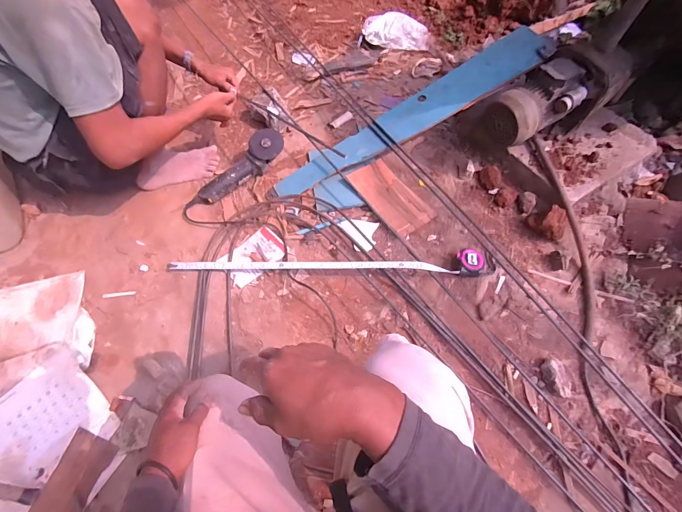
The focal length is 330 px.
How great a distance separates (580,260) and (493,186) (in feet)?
0.951

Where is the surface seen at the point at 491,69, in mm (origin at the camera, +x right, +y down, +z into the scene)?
(406, -504, 913)

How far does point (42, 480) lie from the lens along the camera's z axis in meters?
0.653

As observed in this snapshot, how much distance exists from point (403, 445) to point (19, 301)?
105.7 cm

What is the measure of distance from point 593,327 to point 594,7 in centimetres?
124.3

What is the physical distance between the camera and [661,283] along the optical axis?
0.778 meters

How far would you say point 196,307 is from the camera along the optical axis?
825mm

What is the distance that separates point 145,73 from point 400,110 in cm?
63.4

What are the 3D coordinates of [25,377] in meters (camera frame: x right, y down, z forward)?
(-0.719, 0.278, 0.734)

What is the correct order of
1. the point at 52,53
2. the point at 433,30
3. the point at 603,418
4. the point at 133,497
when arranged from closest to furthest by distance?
the point at 133,497 → the point at 52,53 → the point at 603,418 → the point at 433,30

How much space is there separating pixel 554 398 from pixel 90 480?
3.272ft

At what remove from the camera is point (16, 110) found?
0.660m

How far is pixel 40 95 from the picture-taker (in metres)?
0.656

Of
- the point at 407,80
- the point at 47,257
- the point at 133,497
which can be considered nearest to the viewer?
the point at 133,497

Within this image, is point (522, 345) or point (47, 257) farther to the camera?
point (47, 257)

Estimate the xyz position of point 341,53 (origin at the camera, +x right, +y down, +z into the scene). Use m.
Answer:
(0.000, -0.734, 1.223)

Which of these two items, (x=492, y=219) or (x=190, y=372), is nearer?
(x=190, y=372)

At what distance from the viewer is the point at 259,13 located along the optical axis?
1314 mm

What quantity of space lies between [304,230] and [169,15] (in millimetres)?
1122

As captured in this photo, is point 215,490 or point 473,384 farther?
point 473,384

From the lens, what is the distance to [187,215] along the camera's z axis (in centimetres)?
93.3

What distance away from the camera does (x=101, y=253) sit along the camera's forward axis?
2.897 ft

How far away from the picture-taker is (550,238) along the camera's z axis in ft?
2.864
